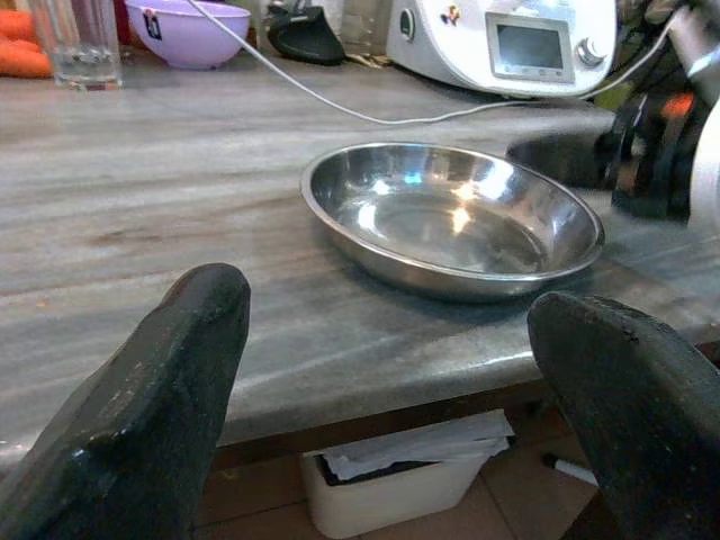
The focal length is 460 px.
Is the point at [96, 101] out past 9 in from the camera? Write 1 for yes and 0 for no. 1
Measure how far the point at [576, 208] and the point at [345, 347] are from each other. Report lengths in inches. 6.0 in.
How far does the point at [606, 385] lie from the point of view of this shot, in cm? 7.7 cm.
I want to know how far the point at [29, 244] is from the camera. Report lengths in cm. 21.4 cm.
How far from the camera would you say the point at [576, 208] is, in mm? 245 mm.
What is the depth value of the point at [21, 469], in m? 0.052 m.
